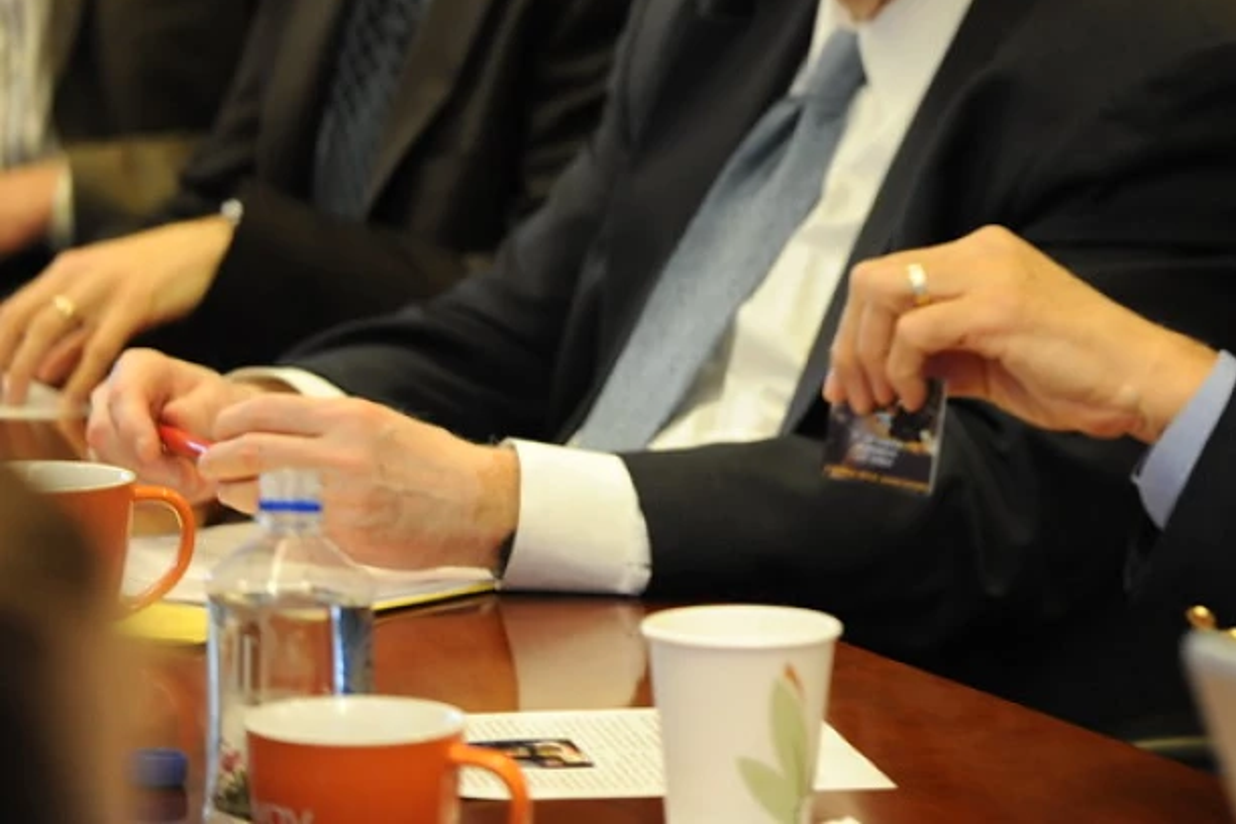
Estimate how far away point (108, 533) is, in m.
6.132
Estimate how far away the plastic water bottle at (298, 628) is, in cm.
587.9
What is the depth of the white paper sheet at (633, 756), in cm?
597.7
